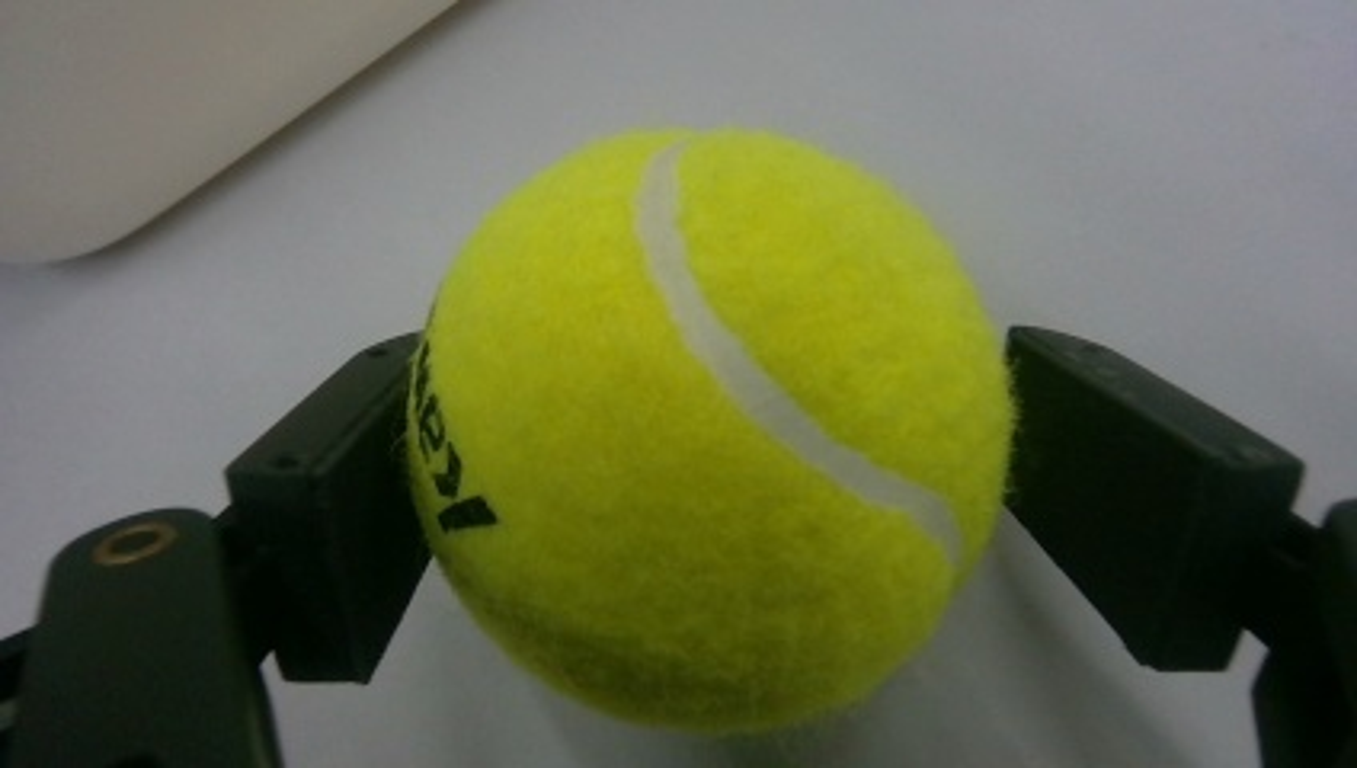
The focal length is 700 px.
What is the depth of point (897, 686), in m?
0.10
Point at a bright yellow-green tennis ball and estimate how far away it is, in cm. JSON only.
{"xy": [715, 411], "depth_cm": 6.0}
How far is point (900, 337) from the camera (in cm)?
6.0
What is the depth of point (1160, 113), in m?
0.13
